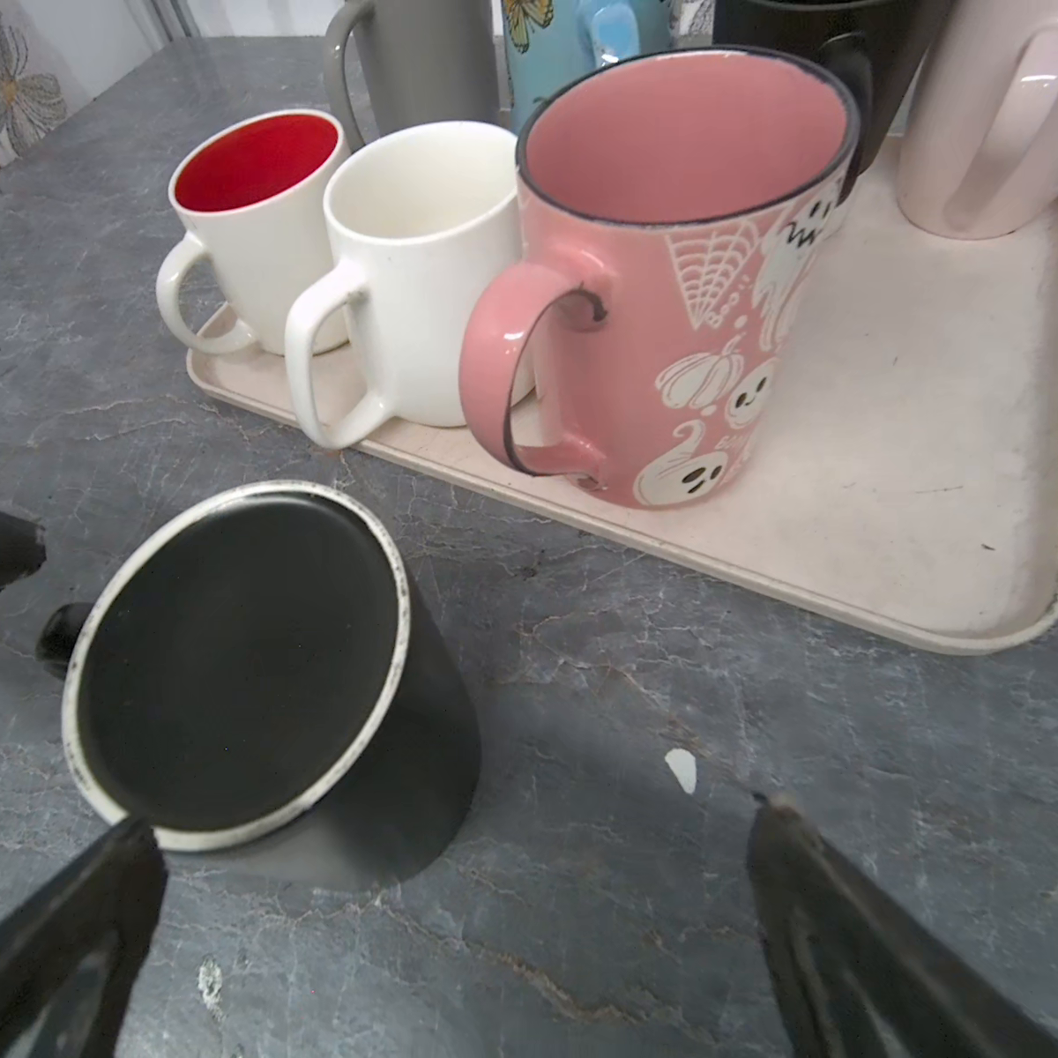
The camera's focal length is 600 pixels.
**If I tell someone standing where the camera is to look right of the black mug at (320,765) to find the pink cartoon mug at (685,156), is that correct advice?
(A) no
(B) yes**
(B)

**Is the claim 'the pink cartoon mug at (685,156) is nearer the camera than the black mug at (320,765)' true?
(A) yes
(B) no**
(B)

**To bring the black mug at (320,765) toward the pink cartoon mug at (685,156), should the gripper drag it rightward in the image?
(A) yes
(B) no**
(A)

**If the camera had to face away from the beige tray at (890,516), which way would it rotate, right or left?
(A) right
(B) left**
(B)

